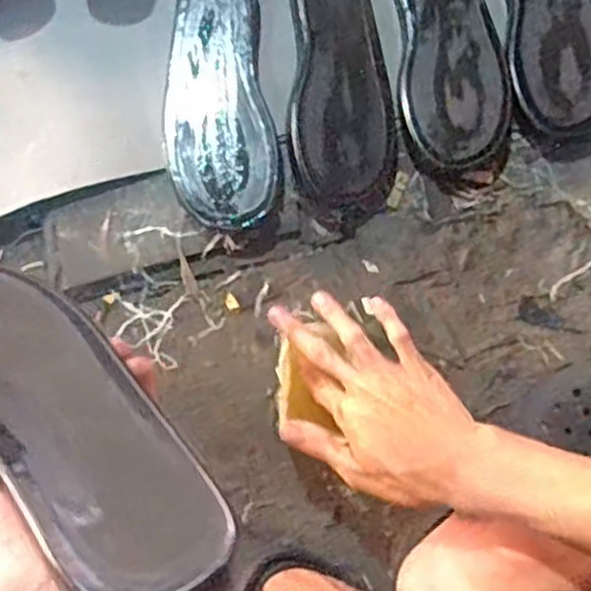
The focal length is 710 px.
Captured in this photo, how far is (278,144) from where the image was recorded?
2.107 ft

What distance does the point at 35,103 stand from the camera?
0.652 metres

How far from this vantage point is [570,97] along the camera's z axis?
2.283 feet

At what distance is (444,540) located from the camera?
54.2 cm

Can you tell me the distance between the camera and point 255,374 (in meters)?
0.647

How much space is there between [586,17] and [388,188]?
251 millimetres

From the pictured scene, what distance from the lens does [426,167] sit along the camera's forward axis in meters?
0.684

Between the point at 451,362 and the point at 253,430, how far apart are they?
19.1cm

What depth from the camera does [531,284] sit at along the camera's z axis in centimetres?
67.2

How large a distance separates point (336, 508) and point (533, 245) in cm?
29.8

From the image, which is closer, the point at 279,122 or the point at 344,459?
the point at 344,459

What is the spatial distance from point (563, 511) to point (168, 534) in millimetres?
260

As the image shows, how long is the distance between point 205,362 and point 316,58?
0.299 meters

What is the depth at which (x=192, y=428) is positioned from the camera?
636mm

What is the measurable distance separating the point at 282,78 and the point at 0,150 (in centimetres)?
27.4

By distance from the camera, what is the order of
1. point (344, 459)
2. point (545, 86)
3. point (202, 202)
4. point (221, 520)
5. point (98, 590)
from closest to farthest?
point (98, 590)
point (221, 520)
point (344, 459)
point (202, 202)
point (545, 86)

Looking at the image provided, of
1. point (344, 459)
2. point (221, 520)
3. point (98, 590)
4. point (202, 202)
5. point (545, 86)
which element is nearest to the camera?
point (98, 590)

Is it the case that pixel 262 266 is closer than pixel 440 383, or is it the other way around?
pixel 440 383

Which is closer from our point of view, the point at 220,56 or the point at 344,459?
the point at 344,459

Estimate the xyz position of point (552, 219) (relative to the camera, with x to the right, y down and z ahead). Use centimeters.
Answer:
(23.3, -7.0, 67.2)

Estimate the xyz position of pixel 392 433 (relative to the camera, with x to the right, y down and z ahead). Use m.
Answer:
(0.068, 0.098, 0.520)

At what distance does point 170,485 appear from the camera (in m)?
0.301

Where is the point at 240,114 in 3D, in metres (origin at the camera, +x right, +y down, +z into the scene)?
(-0.050, -0.165, 0.637)
